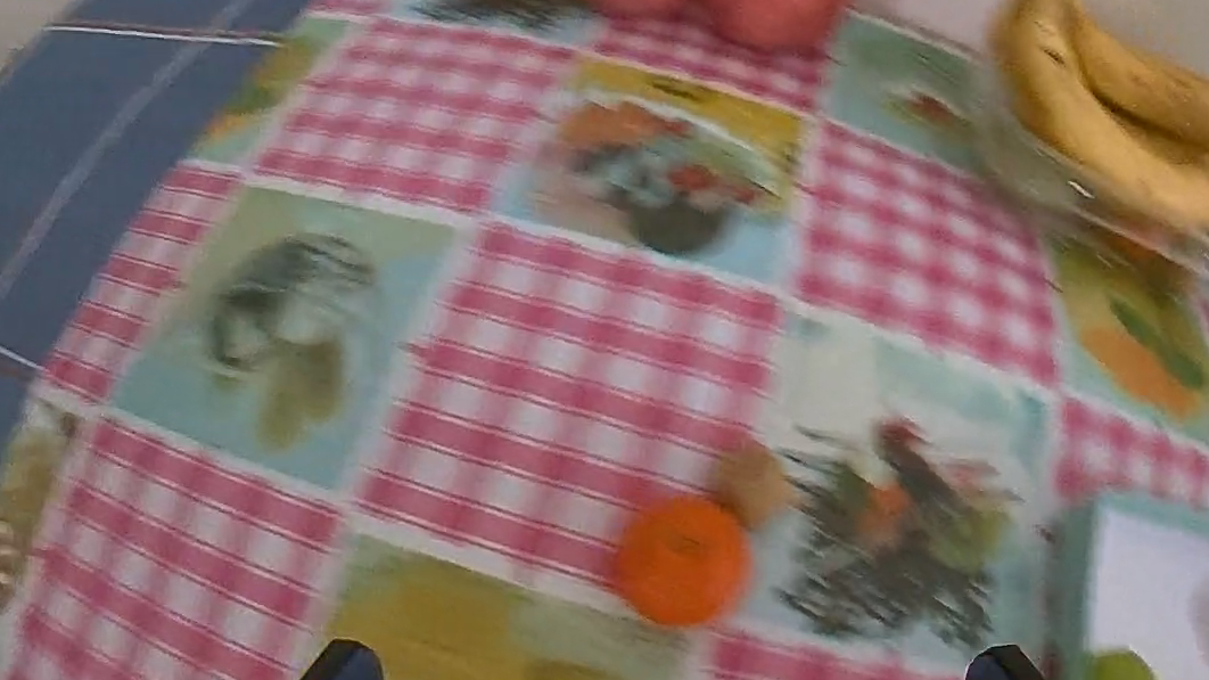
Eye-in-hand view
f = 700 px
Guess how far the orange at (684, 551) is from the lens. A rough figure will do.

roughly 19 cm

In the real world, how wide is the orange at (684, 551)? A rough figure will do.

roughly 4 cm

